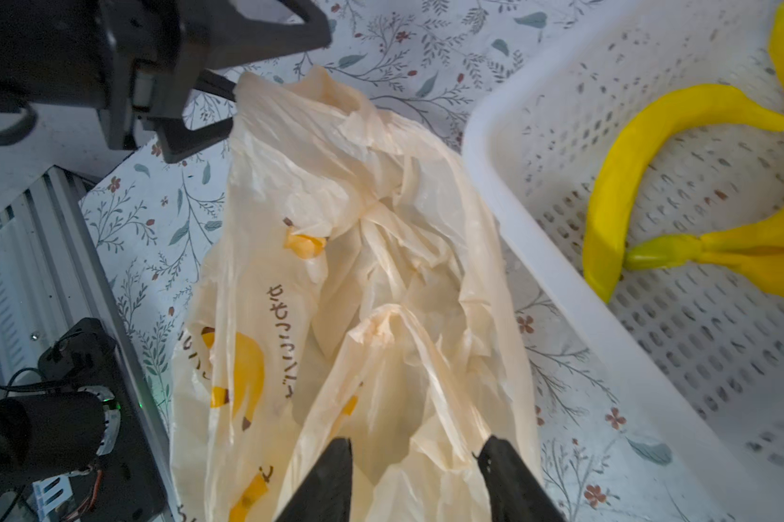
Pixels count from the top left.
I want to know the distance between the gripper fingertips and the white basket @ (762, 409).
(1) 8.3 cm
(2) 4.7 cm
(3) 25.5 cm
(4) 14.5 cm
=> 3
I want to know the distance between the gripper fingertips and the banana @ (699, 105).
(1) 29.2 cm
(2) 16.5 cm
=> 1
I want to know the distance between the gripper fingertips and the yellowish plastic bag @ (329, 198).
(1) 22.5 cm
(2) 15.9 cm
(3) 45.0 cm
(4) 31.8 cm
=> 2
